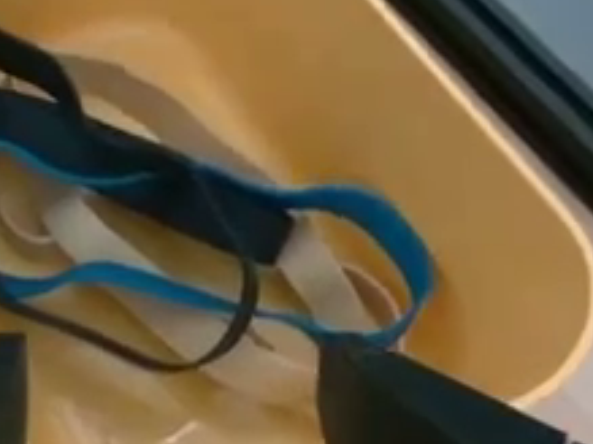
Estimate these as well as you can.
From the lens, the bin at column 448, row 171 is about 10 inches away.
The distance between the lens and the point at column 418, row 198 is 10 inches.
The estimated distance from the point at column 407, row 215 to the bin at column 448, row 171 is 1 inch.
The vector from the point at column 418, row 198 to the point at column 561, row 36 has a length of 56 inches.
